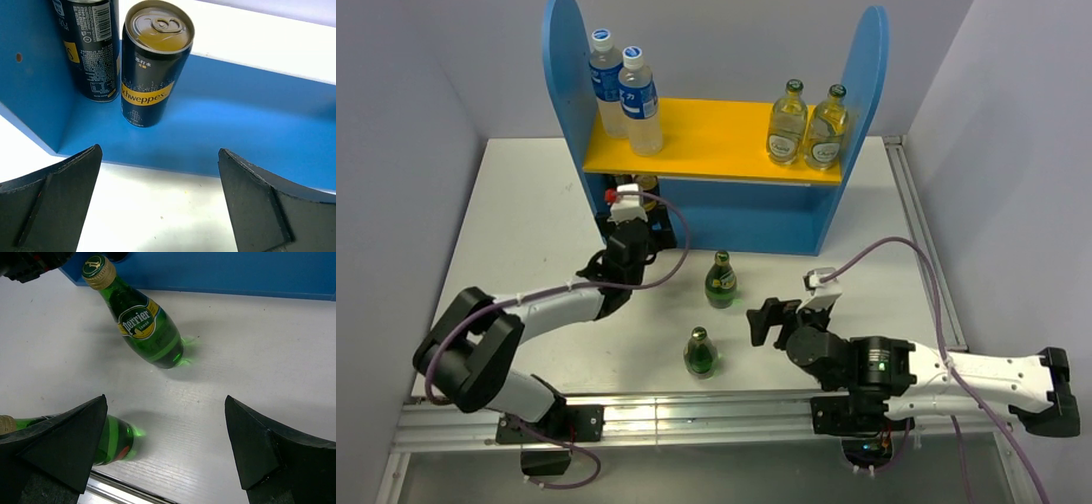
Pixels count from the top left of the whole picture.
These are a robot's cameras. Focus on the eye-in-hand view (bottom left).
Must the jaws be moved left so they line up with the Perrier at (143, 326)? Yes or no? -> Yes
